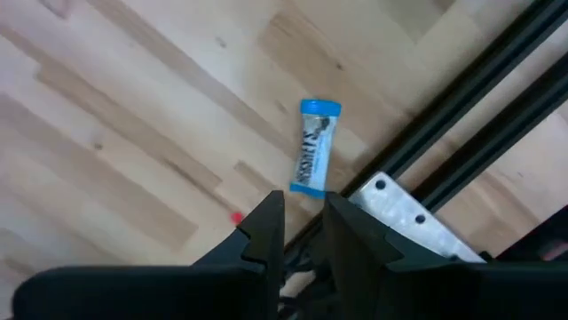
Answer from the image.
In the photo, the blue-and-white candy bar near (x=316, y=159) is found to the right of the gripper.
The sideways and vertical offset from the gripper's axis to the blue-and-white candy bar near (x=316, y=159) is 1.9 cm right and 3.6 cm down.
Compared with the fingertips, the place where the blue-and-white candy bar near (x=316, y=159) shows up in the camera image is higher.
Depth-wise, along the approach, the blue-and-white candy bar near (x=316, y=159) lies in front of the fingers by 14.4 cm.
